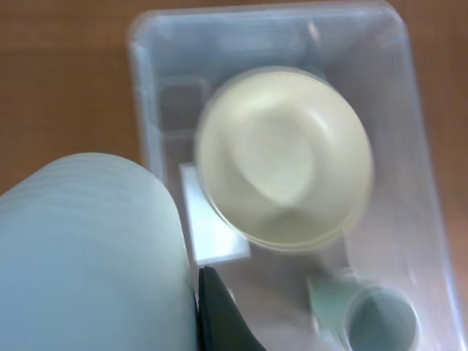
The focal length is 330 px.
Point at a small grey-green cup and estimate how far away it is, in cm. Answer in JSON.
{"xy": [364, 313], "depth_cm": 37.0}
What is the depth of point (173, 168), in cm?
43.4
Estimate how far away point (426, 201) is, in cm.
46.7
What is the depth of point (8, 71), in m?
0.427
